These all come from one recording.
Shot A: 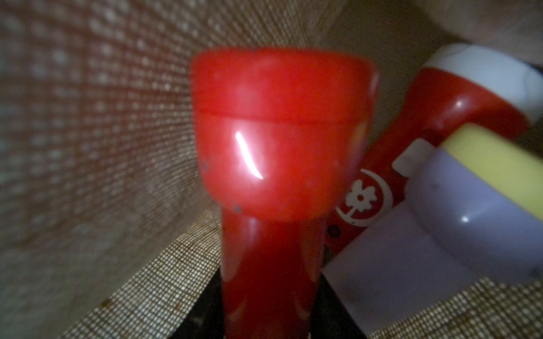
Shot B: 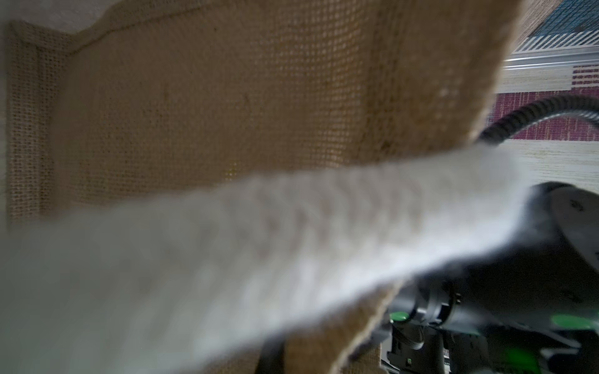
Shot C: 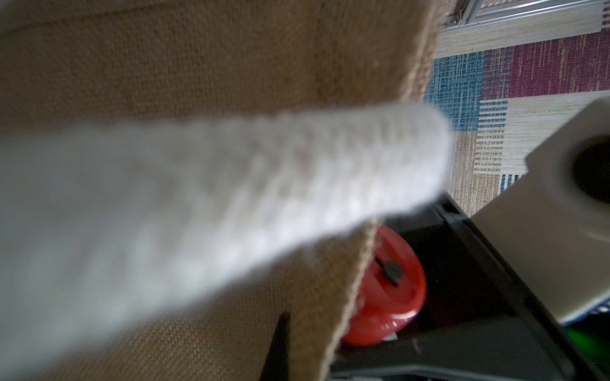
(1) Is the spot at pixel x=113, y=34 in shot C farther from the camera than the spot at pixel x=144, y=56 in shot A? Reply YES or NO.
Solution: YES
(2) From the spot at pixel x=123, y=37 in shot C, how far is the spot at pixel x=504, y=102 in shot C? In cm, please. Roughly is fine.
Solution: roughly 83 cm
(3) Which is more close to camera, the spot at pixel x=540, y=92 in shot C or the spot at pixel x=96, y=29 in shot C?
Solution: the spot at pixel x=96, y=29 in shot C
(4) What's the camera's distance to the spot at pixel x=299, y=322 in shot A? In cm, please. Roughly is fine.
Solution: roughly 7 cm
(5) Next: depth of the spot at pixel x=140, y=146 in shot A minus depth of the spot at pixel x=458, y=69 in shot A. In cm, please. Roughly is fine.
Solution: roughly -4 cm
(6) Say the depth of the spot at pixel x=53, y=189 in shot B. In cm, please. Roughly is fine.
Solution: roughly 13 cm
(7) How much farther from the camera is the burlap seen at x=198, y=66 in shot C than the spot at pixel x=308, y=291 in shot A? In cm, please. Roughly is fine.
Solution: 2 cm
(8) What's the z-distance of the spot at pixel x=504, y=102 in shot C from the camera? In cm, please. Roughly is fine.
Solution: roughly 59 cm
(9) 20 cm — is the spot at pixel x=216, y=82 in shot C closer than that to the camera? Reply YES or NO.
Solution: YES
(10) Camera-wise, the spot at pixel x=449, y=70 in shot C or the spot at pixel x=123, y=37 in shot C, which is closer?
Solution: the spot at pixel x=123, y=37 in shot C
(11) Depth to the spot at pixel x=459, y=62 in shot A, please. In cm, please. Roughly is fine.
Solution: roughly 9 cm
